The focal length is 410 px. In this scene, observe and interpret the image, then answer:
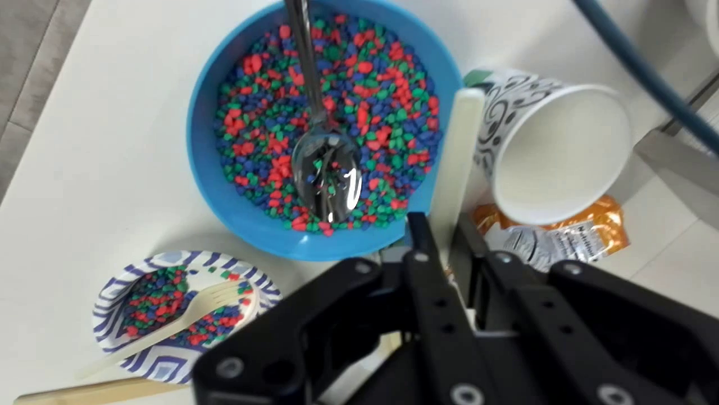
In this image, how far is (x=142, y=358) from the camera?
358 millimetres

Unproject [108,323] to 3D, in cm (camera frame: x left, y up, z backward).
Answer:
(20.1, -9.5, -32.6)

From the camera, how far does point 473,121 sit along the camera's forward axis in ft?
0.445

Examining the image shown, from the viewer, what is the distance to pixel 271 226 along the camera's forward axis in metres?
0.295

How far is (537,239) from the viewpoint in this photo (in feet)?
1.127

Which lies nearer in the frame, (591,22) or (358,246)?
(591,22)

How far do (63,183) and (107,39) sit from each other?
4.37 inches

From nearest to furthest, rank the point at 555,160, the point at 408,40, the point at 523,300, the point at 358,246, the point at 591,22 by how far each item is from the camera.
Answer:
the point at 523,300 < the point at 591,22 < the point at 408,40 < the point at 555,160 < the point at 358,246

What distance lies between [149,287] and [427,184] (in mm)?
245

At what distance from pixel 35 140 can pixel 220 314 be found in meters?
0.201

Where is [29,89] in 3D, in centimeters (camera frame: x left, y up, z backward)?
(82.7, 28.3, -102.5)

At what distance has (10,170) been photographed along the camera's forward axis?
1.115 meters

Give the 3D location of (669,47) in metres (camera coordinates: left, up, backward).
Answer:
(-0.258, 0.131, -0.346)

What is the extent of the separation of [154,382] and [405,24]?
402 millimetres

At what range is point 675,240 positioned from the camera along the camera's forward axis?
1.547 ft

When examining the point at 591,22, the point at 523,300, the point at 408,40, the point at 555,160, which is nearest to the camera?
the point at 523,300

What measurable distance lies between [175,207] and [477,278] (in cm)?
26.2

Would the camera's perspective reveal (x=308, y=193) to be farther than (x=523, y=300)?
Yes

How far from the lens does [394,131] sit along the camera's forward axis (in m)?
0.291

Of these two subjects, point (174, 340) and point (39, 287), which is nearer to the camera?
point (39, 287)

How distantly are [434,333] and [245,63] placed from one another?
20.8cm

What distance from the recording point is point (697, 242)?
1.575ft

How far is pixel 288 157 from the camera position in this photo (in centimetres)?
29.0
